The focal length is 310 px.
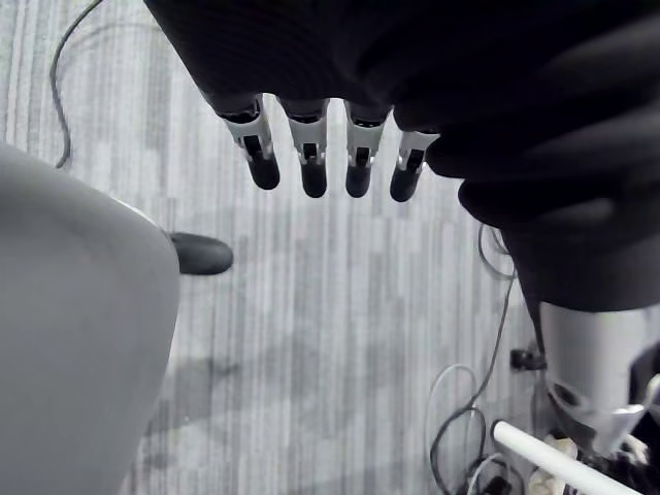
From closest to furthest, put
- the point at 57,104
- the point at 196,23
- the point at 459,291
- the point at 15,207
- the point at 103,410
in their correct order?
1. the point at 196,23
2. the point at 15,207
3. the point at 103,410
4. the point at 57,104
5. the point at 459,291

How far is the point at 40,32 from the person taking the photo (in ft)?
1.554

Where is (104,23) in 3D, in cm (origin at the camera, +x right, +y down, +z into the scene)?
(-38.8, -38.6, 50.8)

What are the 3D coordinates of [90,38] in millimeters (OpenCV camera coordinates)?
(-406, -355, 501)

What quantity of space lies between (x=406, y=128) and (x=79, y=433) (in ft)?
0.674

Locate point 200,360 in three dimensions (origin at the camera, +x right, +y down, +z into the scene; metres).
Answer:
(-0.259, 0.193, 0.581)

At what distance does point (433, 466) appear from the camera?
2.682 ft

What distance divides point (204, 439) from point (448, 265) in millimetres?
674

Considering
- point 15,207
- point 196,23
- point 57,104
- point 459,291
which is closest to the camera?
point 196,23

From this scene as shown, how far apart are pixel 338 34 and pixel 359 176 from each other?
0.380 feet

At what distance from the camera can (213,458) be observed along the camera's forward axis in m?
0.592

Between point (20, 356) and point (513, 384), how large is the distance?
1.101 meters

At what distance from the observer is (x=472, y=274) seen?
2.839 feet

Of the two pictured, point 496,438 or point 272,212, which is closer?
point 272,212

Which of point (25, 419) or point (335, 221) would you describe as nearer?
point (25, 419)

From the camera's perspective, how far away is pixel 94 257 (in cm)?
15.0

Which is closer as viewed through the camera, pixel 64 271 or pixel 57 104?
pixel 64 271

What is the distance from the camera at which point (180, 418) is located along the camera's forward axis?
568mm

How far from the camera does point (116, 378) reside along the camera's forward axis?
0.172m

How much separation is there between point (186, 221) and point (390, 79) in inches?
22.94

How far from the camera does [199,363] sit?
0.581 metres

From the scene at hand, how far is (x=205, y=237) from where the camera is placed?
1.900 feet

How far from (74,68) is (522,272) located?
2.289 ft
